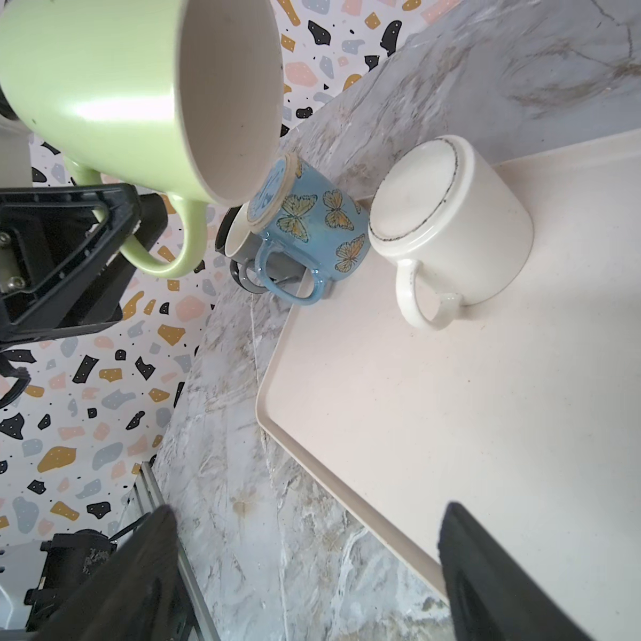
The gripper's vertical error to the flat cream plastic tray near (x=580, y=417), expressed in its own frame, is 3.8 cm down.
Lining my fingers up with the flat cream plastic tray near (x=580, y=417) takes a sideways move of 14.0 cm right.
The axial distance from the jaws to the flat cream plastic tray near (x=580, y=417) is 8.4 cm.
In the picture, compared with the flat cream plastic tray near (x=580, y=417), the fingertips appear lower.
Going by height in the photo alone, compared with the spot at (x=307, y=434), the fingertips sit lower.
